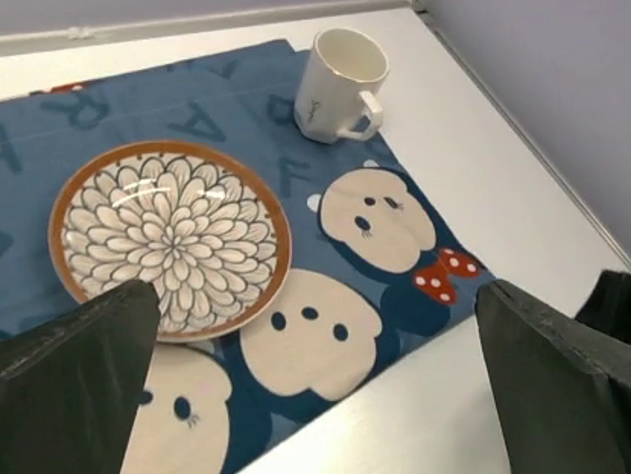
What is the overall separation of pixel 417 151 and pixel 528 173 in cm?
16.6

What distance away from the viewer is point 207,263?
0.546 meters

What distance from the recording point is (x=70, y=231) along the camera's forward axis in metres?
0.503

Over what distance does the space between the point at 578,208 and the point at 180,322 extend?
21.62 inches

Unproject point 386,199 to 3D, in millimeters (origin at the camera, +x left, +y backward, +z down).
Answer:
(-81, -667, -42)

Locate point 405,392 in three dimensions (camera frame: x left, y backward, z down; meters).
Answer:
(-0.083, -0.548, 0.143)

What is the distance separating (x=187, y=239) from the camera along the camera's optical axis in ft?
1.812

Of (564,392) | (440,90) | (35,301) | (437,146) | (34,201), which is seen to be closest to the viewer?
(564,392)

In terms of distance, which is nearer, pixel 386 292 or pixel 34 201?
pixel 34 201

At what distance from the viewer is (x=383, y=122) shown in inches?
29.23

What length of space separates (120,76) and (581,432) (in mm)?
640

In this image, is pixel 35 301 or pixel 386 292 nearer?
pixel 35 301

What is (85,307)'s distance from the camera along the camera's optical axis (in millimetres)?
124

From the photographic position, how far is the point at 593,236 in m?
0.758

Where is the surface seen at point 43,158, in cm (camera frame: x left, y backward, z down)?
(25.2, -55.6, -7.3)

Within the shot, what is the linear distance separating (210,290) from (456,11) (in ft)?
2.098

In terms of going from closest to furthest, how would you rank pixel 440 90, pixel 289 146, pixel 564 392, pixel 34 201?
pixel 564 392 < pixel 34 201 < pixel 289 146 < pixel 440 90

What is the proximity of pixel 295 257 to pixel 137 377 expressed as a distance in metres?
0.446

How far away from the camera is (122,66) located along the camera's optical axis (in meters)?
0.654

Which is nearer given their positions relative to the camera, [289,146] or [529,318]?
[529,318]

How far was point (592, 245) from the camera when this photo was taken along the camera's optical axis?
2.451 feet

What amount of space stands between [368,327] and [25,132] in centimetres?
37.4

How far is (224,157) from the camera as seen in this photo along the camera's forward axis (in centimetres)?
58.3
